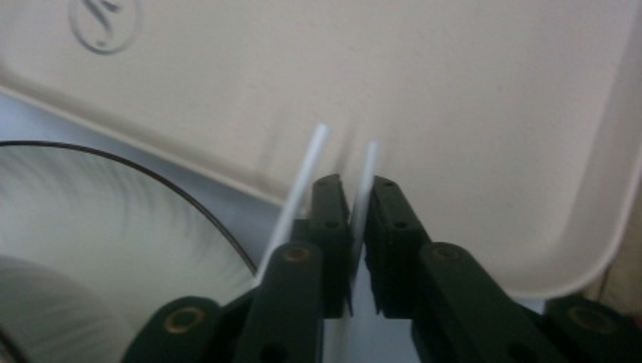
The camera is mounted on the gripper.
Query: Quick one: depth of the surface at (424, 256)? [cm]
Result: Depth: 6.8 cm.
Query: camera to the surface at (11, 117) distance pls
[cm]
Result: The camera is 13.4 cm from the surface at (11, 117).
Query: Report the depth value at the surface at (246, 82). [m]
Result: 0.134 m or so.
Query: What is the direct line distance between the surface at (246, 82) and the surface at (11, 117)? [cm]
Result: That's roughly 9.8 cm.
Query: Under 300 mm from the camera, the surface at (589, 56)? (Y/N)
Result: Y
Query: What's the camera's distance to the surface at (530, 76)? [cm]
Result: Roughly 13.5 cm from the viewpoint.
